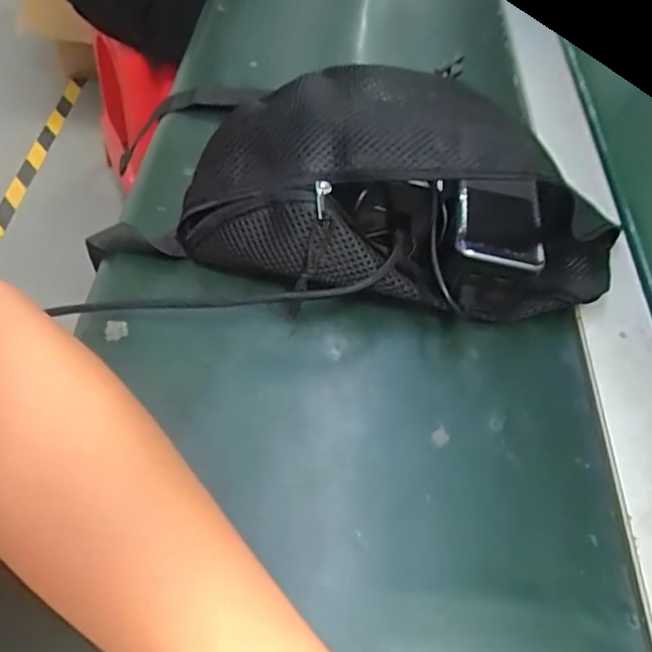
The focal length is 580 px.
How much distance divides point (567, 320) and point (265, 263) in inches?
7.42

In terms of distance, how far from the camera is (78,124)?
1.48m

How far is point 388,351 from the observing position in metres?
0.35

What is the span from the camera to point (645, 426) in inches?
12.66

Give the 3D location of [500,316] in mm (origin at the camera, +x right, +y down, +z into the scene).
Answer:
(108, -6, 358)

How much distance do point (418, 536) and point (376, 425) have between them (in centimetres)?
6.1

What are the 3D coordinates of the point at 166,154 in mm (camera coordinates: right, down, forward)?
(-147, -157, 529)

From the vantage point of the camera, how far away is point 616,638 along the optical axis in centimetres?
26.1

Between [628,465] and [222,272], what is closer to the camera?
[628,465]

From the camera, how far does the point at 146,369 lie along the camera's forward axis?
336 mm

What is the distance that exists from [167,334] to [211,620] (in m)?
0.18

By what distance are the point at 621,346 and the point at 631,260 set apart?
0.07 metres

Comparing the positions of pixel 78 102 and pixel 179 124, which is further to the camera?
pixel 78 102

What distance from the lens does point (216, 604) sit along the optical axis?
0.710ft

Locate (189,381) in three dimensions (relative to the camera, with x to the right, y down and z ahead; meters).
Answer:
(-0.079, 0.032, 0.335)

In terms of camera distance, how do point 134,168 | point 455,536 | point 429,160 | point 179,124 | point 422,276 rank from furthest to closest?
point 134,168
point 179,124
point 422,276
point 429,160
point 455,536

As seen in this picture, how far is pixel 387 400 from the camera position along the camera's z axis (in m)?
0.33

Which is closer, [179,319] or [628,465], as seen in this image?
[628,465]

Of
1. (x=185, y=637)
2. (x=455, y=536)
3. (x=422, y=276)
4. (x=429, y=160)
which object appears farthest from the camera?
(x=422, y=276)

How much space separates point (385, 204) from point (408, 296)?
2.53 inches

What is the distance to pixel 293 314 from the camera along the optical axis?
1.182 feet

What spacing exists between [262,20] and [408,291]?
16.91 inches

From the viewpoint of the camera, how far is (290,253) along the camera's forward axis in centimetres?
34.2
